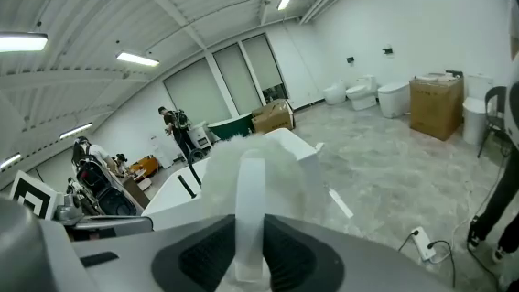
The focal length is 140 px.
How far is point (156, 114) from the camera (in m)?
3.992
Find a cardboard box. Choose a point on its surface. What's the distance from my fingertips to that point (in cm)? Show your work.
Where the fingertips would meet: at (240, 211), depth ≈ 10.7 cm
Cardboard box: at (271, 117), depth ≈ 274.3 cm
Ahead = object depth - fingertip depth = 274.3 - 10.7 = 263.6 cm
Right of the fingertips ≈ 46.9 cm
Down from the fingertips ≈ -65.0 cm
Straight-line distance = sqrt(ahead^2 + right^2 + down^2) = sqrt(263.6^2 + 46.9^2 + (-65.0)^2) = 275.5 cm
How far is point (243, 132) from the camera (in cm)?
372.5
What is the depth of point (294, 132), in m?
2.712
